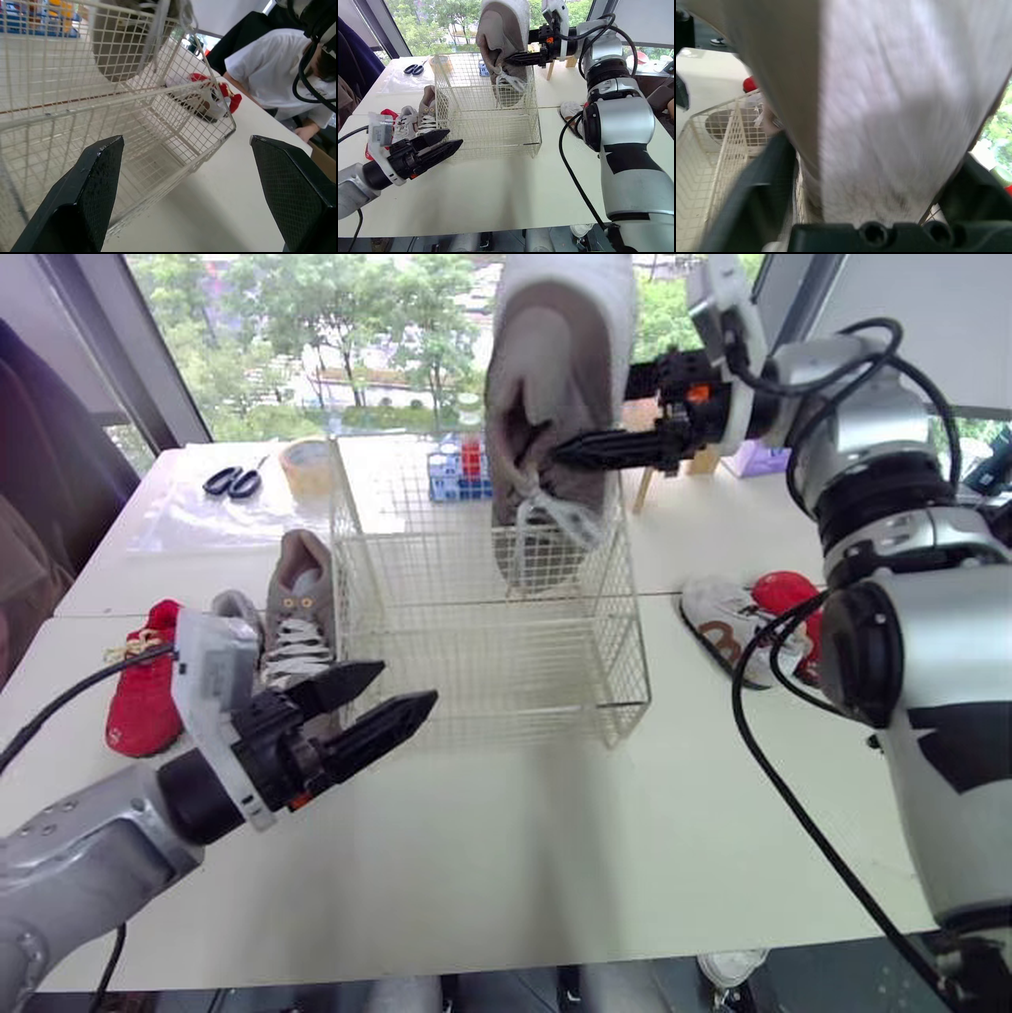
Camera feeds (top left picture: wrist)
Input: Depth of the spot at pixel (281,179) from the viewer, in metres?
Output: 0.074 m.
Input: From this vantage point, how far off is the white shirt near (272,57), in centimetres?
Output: 90.4 cm.
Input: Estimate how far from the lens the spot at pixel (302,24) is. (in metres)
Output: 0.250 m.
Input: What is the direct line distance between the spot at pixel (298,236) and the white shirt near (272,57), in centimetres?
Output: 99.3 cm.
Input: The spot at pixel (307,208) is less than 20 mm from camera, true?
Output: No.
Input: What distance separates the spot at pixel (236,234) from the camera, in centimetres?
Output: 28.6 cm.
